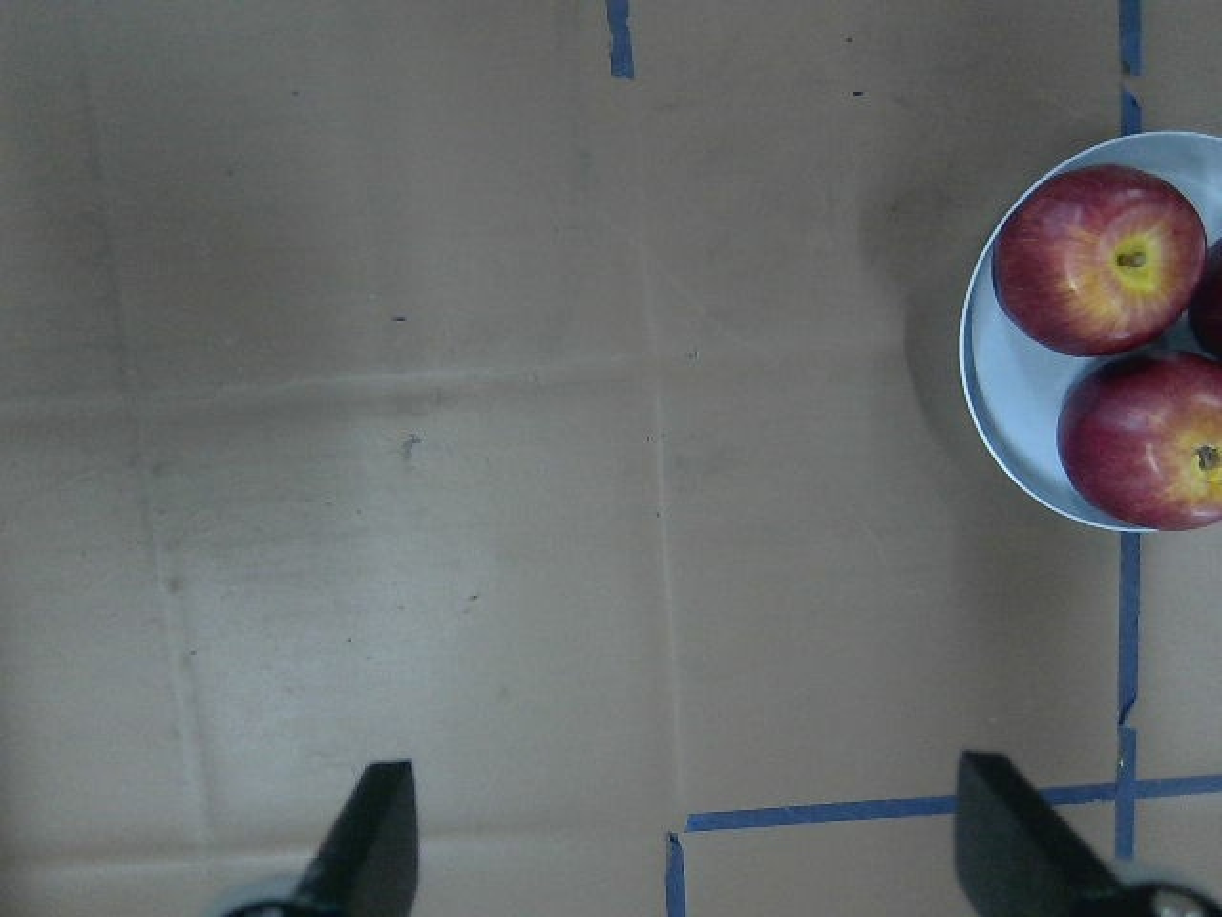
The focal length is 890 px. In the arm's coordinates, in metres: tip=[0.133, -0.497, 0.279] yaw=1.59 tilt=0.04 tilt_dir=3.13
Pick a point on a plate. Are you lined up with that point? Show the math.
Plate: pixel (1016, 381)
Going straight down, the gripper lands at: (640, 533)
Gap right in the image: about 0.180 m
Gap up in the image: about 0.072 m
Image right, in the arm's axes = (cos(yaw), sin(yaw)) = (cos(1.59), sin(1.59)) = (-0.019, 1.000)
Image up, in the arm's axes = (-sin(yaw), cos(yaw)) = (-1.000, -0.019)
Move = gap right * image right + gap up * image up = 0.180 * (-0.019, 1.000) + 0.072 * (-1.000, -0.019) = (-0.075, 0.179) m
New position = tip + move = (0.133, -0.497) + (-0.075, 0.179) = (0.058, -0.318) m
Distance to move = sqrt((-0.075)^2 + 0.179^2) = 0.194 m
Lined up (within 0.02 m)? 0.194 >= 0.02, so no
